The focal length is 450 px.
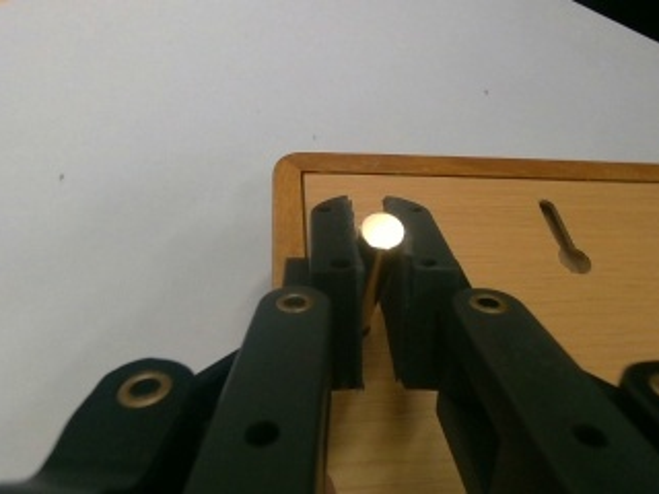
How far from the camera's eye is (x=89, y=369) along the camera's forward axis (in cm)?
14.7

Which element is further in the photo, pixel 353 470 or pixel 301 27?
pixel 301 27

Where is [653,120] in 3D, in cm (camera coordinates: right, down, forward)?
(19.2, -7.5, 26.0)

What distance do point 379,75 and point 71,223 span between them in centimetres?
17.4

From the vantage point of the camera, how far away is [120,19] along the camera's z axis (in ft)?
0.83

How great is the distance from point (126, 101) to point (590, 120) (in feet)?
0.82

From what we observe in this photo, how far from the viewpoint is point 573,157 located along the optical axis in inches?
9.14

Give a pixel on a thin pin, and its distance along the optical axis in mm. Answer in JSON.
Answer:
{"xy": [379, 233], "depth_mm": 95}

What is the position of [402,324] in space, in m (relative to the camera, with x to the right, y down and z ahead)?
(0.014, 0.015, 0.086)

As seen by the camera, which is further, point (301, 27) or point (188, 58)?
point (301, 27)

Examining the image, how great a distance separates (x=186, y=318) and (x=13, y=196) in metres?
0.09

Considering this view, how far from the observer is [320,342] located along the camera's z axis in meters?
0.07

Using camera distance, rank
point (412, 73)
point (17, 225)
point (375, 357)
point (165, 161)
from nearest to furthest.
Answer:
point (375, 357), point (17, 225), point (165, 161), point (412, 73)

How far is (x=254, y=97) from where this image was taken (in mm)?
229

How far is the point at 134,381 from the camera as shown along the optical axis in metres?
0.06

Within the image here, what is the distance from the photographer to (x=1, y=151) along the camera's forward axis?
19.2 centimetres

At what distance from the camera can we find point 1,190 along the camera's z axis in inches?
7.13

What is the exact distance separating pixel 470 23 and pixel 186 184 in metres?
0.22
